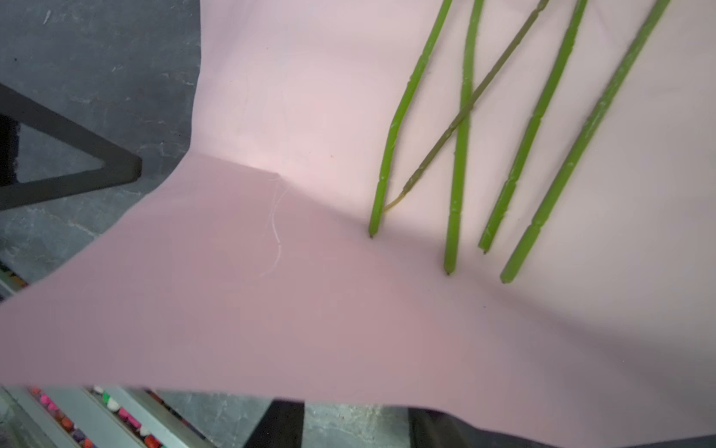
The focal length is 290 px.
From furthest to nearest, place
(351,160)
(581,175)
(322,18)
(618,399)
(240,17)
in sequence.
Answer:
(240,17) > (322,18) > (351,160) > (581,175) > (618,399)

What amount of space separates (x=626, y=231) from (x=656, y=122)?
0.175 ft

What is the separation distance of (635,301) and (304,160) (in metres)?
0.183

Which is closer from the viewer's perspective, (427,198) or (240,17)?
(427,198)

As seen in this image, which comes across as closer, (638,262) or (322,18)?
(638,262)

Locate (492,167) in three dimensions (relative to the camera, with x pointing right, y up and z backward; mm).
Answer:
(72, 29, -158)

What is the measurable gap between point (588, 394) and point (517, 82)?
148mm

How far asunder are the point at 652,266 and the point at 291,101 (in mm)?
215

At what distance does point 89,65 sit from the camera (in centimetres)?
28.4

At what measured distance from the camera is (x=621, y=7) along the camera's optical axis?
157mm

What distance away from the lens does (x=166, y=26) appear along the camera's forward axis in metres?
0.262

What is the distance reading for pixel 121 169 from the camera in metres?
0.161

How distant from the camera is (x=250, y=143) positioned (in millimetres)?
205

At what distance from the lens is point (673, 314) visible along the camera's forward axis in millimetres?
125

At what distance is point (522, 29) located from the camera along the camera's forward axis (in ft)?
0.552

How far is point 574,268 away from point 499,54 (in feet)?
0.384

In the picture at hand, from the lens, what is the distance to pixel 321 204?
18.0 centimetres

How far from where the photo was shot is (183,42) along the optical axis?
251 millimetres

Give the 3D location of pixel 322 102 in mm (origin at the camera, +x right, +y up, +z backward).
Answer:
(-24, 76, -195)

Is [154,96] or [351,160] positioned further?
[154,96]

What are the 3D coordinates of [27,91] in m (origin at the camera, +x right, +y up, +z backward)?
(-0.354, 0.132, -0.306)

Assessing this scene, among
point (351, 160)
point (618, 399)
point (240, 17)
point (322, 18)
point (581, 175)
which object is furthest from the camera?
point (240, 17)
